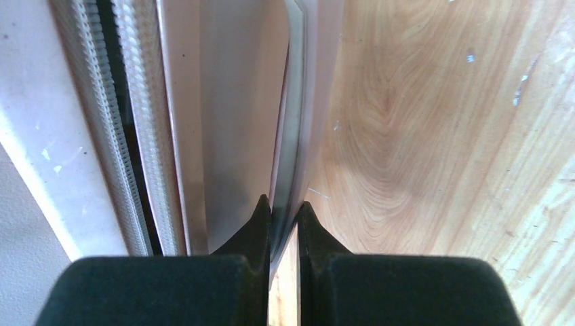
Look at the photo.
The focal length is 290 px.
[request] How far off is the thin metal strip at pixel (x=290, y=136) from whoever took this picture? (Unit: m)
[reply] I'd estimate 0.111 meters.
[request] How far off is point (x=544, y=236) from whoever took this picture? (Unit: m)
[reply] I'd estimate 0.140 meters.
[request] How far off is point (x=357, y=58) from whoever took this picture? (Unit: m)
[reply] I'd estimate 0.150 meters.
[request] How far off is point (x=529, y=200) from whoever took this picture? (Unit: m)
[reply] I'd estimate 0.136 meters.
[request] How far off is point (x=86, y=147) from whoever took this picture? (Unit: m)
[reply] I'd estimate 0.076 meters.
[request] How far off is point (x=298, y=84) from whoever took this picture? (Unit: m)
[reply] I'd estimate 0.106 meters.
